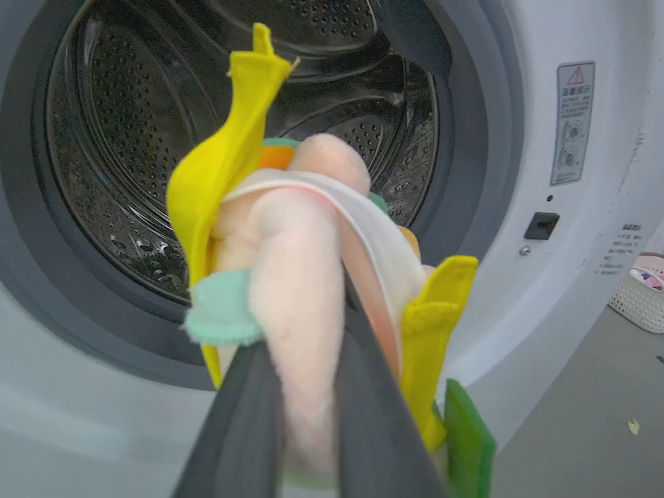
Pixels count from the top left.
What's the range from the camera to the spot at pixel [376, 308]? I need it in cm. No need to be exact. 10 centimetres
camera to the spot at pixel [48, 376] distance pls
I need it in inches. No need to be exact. 9 inches
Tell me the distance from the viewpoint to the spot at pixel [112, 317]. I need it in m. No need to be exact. 0.24 metres
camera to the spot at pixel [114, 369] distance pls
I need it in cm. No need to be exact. 25 centimetres
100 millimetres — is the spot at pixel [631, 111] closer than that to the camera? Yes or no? No
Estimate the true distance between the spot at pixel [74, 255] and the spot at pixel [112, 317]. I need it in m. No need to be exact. 0.05 metres
